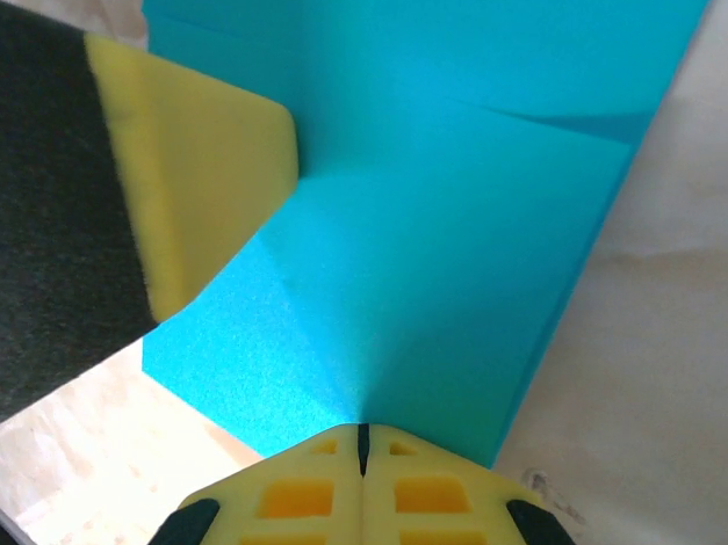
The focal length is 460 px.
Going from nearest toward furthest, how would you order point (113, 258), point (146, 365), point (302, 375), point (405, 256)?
point (113, 258)
point (405, 256)
point (302, 375)
point (146, 365)

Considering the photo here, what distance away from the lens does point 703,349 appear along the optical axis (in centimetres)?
6.3

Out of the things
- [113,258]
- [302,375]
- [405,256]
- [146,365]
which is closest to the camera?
[113,258]

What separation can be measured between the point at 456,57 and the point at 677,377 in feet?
0.186

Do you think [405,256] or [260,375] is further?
[260,375]

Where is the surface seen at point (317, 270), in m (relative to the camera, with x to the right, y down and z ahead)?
(-0.009, 0.000, 0.089)

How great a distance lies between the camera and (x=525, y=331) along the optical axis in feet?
0.238

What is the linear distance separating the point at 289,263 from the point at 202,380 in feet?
0.164

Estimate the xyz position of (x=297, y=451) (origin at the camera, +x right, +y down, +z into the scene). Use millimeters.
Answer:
(-11, 31, 78)

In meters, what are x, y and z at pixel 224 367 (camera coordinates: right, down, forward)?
(-0.035, 0.024, 0.114)

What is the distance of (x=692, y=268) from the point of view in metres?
0.061

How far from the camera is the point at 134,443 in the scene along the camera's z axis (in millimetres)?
159

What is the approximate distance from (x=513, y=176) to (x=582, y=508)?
0.194 feet

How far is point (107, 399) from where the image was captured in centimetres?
15.9

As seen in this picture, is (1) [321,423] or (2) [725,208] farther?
(1) [321,423]

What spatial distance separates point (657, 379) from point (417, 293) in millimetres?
38

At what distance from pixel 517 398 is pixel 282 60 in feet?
0.238

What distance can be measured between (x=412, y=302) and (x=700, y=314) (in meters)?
0.042

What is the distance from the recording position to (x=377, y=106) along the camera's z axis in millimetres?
75

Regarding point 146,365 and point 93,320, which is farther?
point 146,365

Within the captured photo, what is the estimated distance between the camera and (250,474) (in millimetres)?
71

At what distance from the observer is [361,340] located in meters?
0.088

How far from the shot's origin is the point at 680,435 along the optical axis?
6.7 cm
